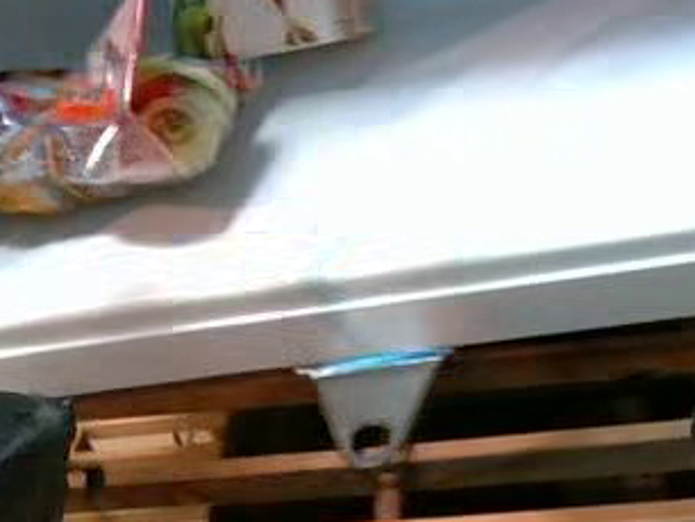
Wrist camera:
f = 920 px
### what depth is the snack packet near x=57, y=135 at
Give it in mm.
307 millimeters.

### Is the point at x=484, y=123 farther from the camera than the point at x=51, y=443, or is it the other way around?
The point at x=484, y=123.

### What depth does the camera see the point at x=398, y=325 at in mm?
278 millimeters.

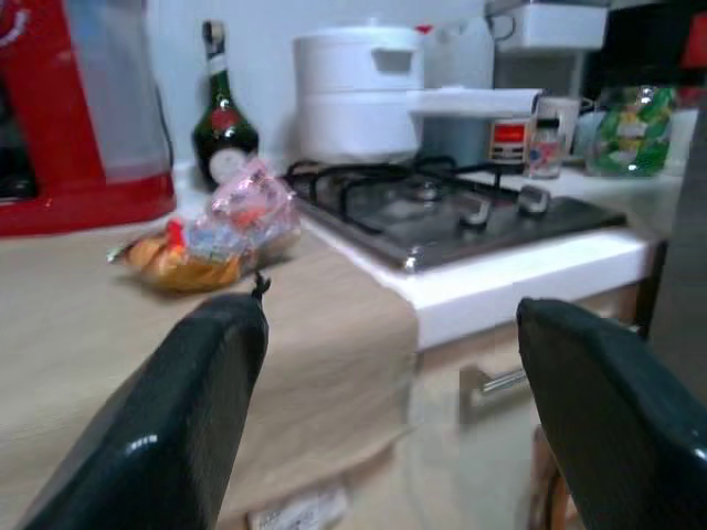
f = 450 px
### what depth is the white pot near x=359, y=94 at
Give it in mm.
578 millimeters.

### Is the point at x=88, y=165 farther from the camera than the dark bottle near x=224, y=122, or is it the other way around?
The dark bottle near x=224, y=122.

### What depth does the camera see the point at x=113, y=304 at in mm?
295 millimeters.

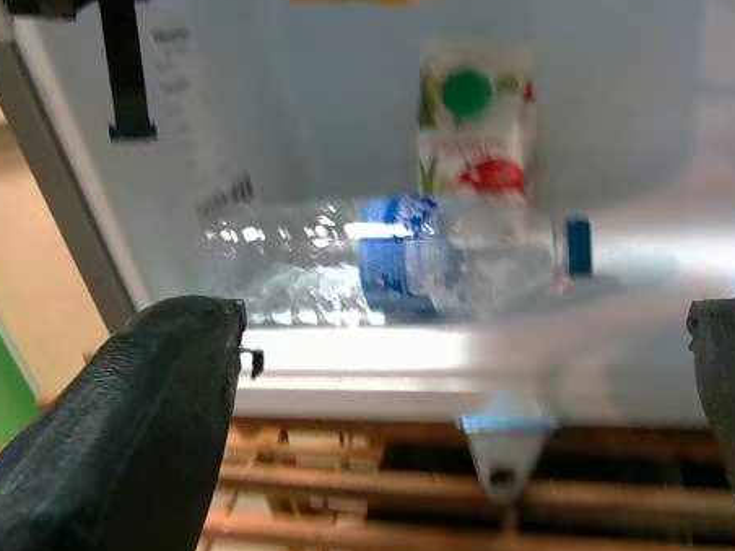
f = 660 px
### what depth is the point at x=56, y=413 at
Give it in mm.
67 millimeters.

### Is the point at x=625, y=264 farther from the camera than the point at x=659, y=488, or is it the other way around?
The point at x=625, y=264.

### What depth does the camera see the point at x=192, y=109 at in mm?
360 millimeters.

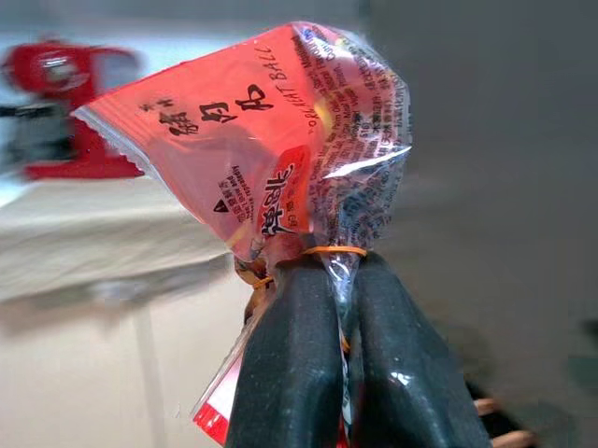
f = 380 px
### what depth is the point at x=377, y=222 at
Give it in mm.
92 millimeters.

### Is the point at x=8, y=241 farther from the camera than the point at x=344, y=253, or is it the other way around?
The point at x=8, y=241.

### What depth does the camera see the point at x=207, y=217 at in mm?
108 millimeters.

